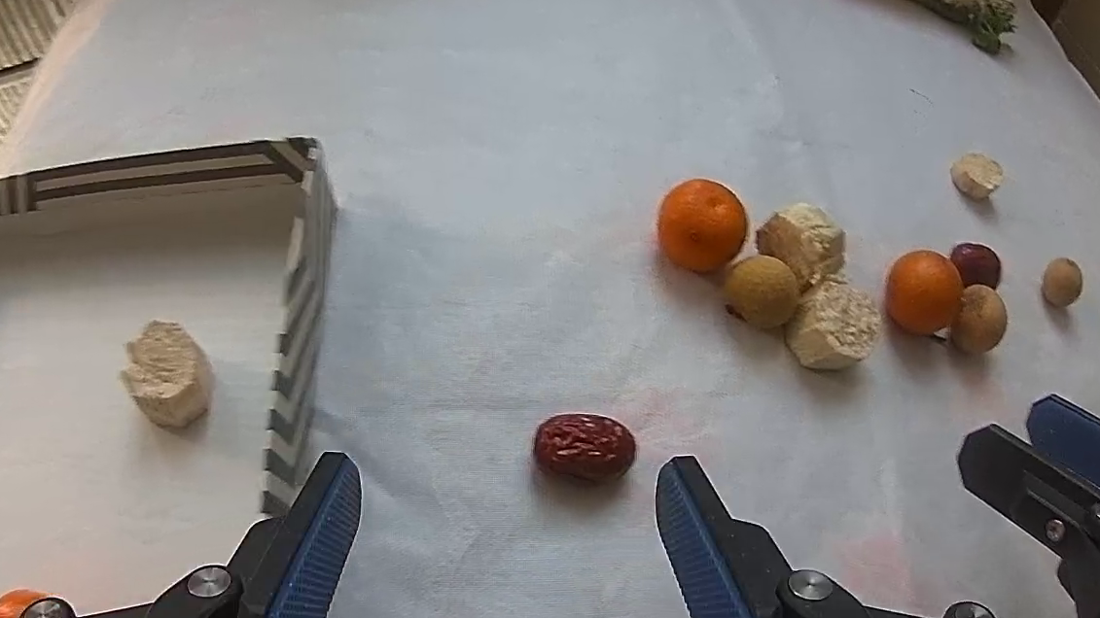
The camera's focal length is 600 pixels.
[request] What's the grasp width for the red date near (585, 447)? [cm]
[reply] 2.0 centimeters.
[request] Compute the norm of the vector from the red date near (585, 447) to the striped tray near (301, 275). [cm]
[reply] 9.2 centimeters.
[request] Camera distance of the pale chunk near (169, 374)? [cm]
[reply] 15.7 centimeters.
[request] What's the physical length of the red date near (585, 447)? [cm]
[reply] 2.9 centimeters.
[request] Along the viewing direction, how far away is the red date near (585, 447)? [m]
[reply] 0.159 meters.
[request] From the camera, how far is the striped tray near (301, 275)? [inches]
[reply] 6.4 inches.
